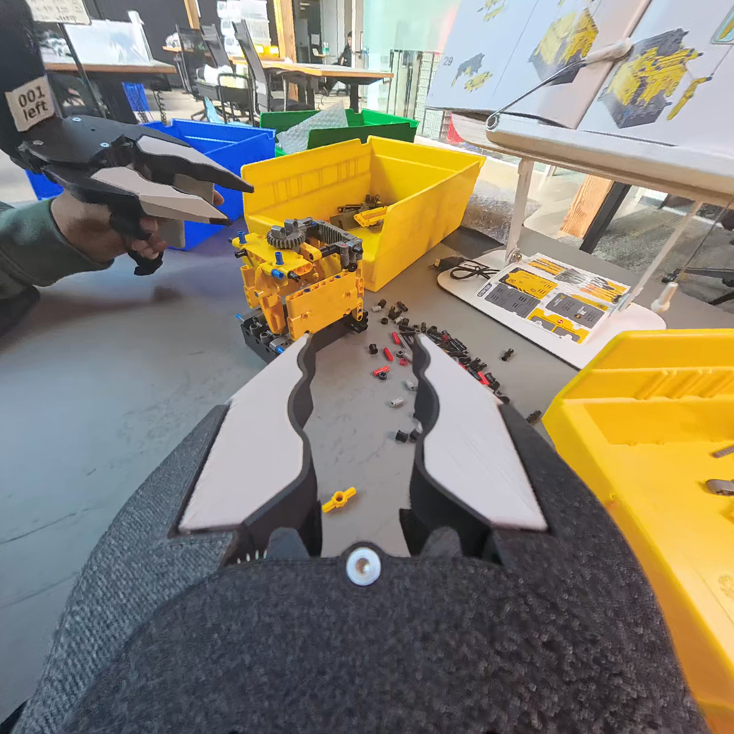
> For this image, is the point at (548, 309) less than 74 cm away from the camera?
yes
> Judging by depth only, is the point at (85, 185) nearer to the viewer than the point at (431, 158)?
yes
> Which is the more faraway one, the point at (330, 218) or the point at (426, 501)?
the point at (330, 218)
> In this picture, how far from the camera is the point at (465, 177), in cm?
approximately 42.1 cm
> What's the depth to the point at (470, 111), in cm?
approximately 30.9 cm
